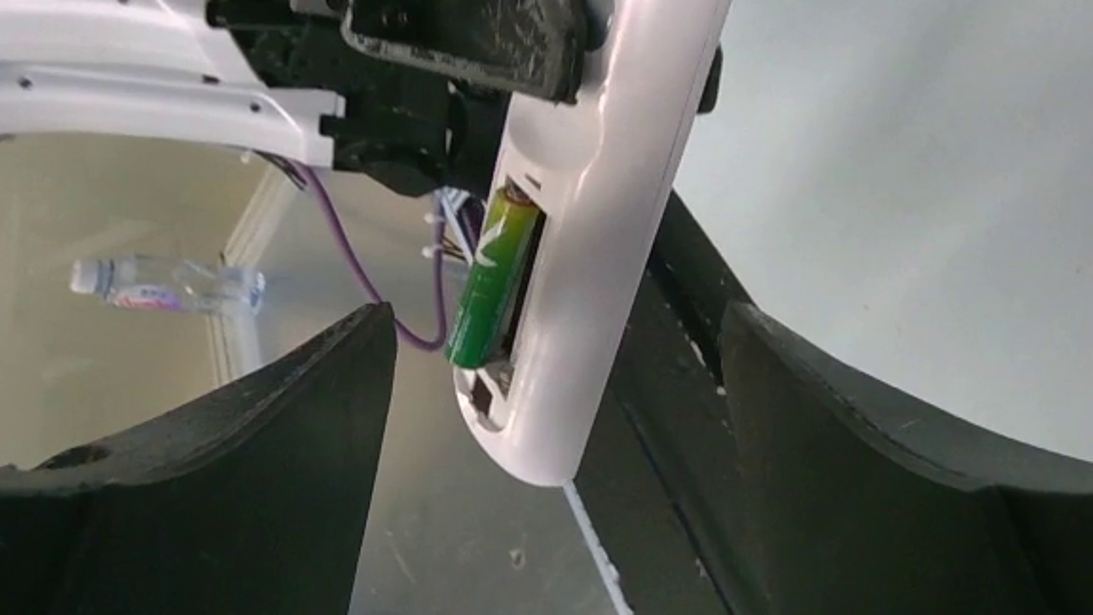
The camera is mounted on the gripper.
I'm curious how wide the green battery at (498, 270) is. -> I'd put it at 1 cm.
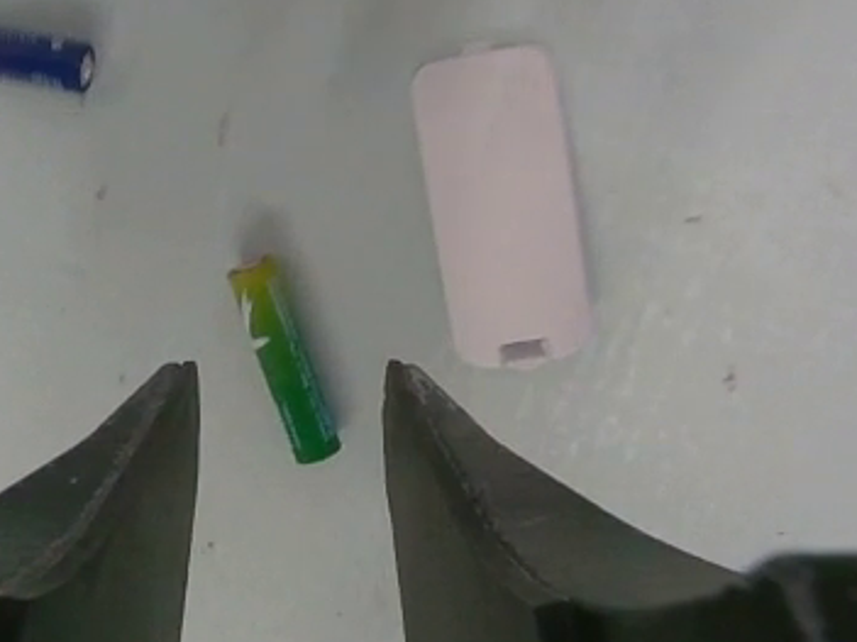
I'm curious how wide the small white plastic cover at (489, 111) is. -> I'd put it at 3 cm.
